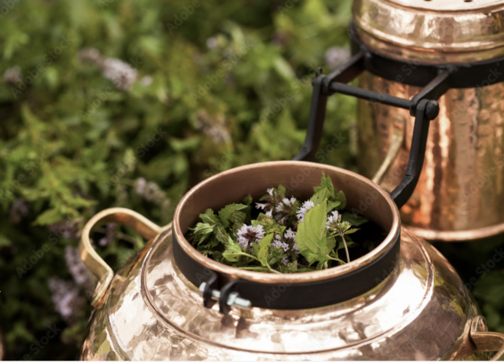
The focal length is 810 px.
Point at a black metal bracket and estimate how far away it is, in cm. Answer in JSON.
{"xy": [413, 106], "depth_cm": 84.3}
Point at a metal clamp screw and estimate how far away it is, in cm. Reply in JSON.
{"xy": [231, 297], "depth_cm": 68.0}
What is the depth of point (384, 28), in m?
0.946
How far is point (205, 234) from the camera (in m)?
0.769
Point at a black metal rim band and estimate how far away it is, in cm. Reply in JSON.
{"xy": [291, 290], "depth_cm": 67.6}
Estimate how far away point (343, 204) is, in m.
0.797
